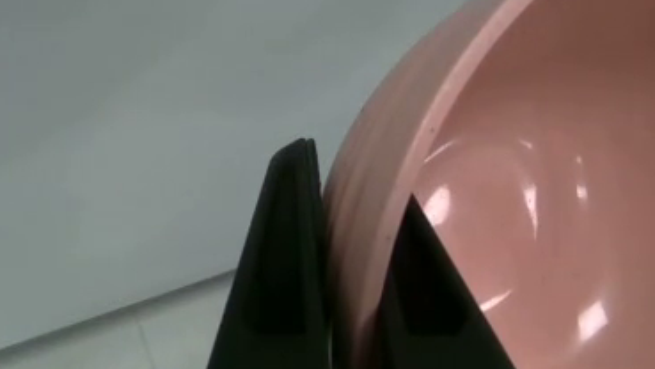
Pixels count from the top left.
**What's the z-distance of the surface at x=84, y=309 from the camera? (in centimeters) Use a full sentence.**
Judging by eye, the surface at x=84, y=309 is 52.7 centimeters from the camera.

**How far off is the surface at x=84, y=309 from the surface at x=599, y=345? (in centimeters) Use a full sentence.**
The actual distance between the surface at x=599, y=345 and the surface at x=84, y=309 is close to 46.8 centimeters.

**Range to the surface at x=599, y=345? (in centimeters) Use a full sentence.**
The distance from the camera to the surface at x=599, y=345 comes out to 18.2 centimeters.

